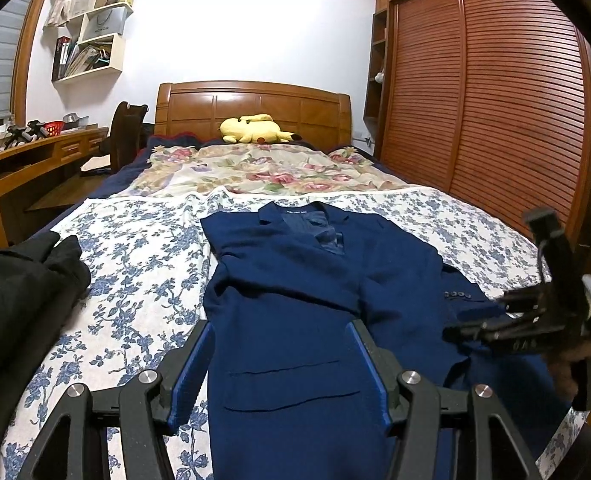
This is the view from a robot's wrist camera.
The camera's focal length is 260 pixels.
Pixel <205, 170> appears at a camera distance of 988 mm.
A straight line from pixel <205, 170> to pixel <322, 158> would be 686 mm long.
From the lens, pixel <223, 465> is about 120 mm away.
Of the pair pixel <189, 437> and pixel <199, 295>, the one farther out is pixel <199, 295>.
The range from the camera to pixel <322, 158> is 1416 mm.
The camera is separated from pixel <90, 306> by 251 mm.
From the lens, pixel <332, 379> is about 202 mm away.
